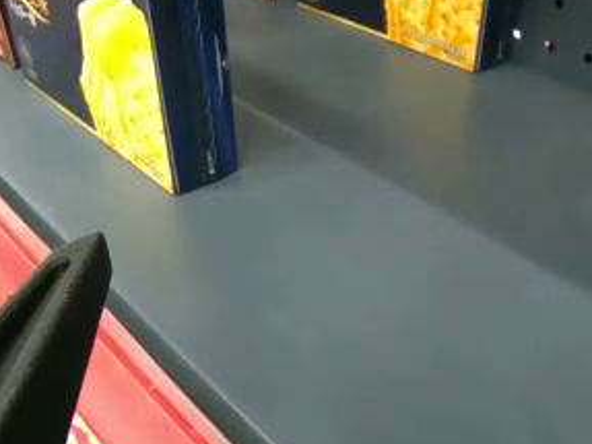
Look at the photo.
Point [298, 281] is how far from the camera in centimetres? 27.5 cm
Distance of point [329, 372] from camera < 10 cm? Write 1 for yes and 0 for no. 0
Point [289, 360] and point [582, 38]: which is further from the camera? point [582, 38]
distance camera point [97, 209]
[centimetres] 31.6 cm
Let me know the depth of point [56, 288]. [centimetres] 10.5 cm
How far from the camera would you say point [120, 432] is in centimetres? 24.9 cm
